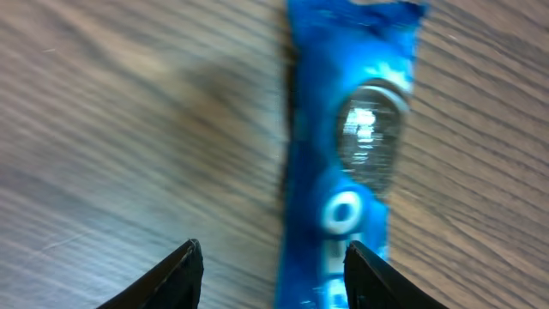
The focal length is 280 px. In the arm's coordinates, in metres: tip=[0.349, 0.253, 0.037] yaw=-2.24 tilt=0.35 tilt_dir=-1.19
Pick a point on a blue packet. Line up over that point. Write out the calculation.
Blue packet: pixel (355, 39)
Going straight down, the gripper lands at: (256, 213)
Error right in the image ≈ 0.035 m
Error up in the image ≈ 0.076 m
Image right, in the arm's axes = (cos(yaw), sin(yaw)) = (cos(-2.24), sin(-2.24)) = (-0.620, -0.784)
Image up, in the arm's axes = (-sin(yaw), cos(yaw)) = (0.784, -0.620)
Move = error right × image right + error up × image up = 0.035 × (-0.620, -0.784) + 0.076 × (0.784, -0.620) = (0.038, -0.075) m
Goal = tip + move = (0.349, 0.253) + (0.038, -0.075) = (0.387, 0.178) m
Length of the move = √(0.038² + (-0.075)²) = 0.084 m
Lined up before moving (within 0.02 m)? 0.084 ≥ 0.02, so no
